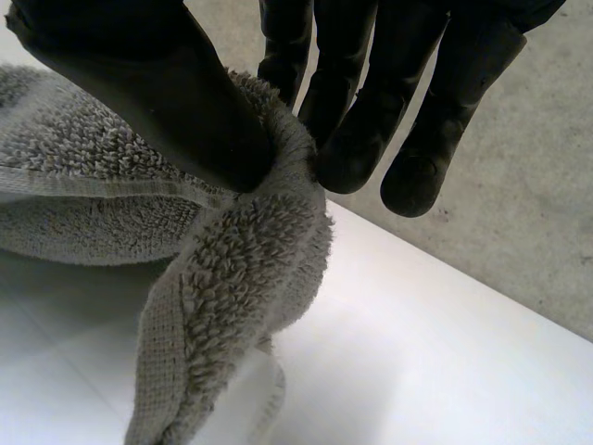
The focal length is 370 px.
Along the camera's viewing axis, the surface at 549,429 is 32.6 cm out.
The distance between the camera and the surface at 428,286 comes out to 51.9 cm.
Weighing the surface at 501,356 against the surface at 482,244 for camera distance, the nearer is the surface at 501,356.
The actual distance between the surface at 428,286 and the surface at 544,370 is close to 16.2 cm.
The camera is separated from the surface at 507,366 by 39.9 cm.
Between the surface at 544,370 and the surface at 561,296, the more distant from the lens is the surface at 561,296.
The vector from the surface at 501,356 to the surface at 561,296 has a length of 22.0 cm.
